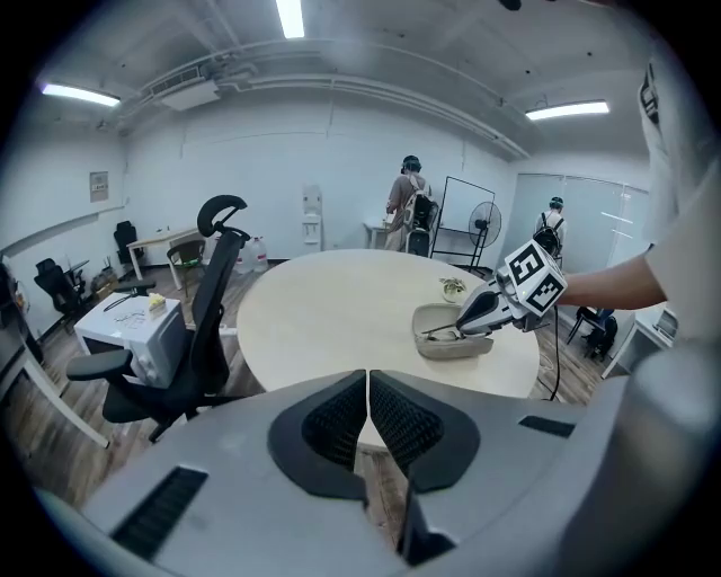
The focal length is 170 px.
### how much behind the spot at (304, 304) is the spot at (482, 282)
29.5 cm

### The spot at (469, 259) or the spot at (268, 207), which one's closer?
the spot at (268, 207)

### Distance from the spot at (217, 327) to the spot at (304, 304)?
46.2 cm

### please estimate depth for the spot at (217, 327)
56.3 cm

